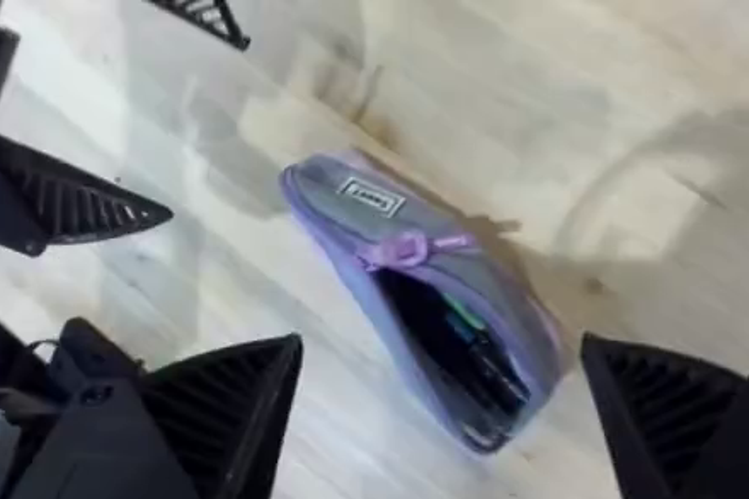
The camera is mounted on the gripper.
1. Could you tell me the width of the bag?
About 73 millimetres.
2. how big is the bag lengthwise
About 213 millimetres.
